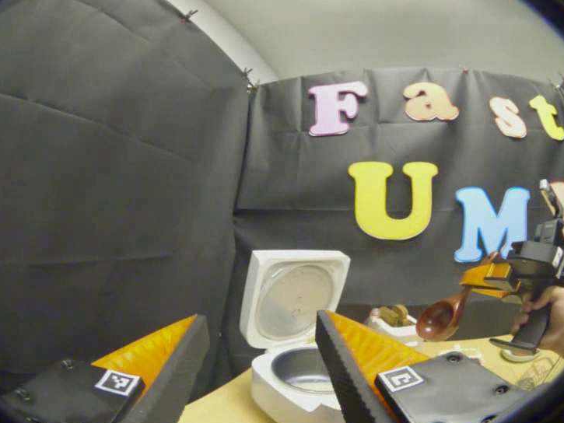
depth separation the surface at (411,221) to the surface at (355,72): 24.6 cm
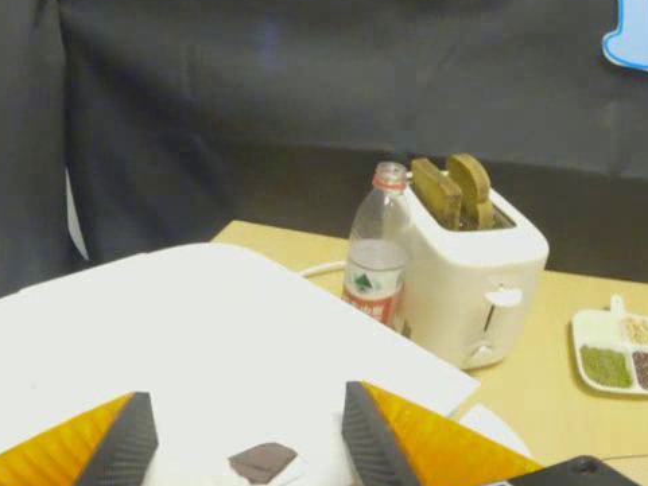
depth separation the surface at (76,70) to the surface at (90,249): 24.7 cm
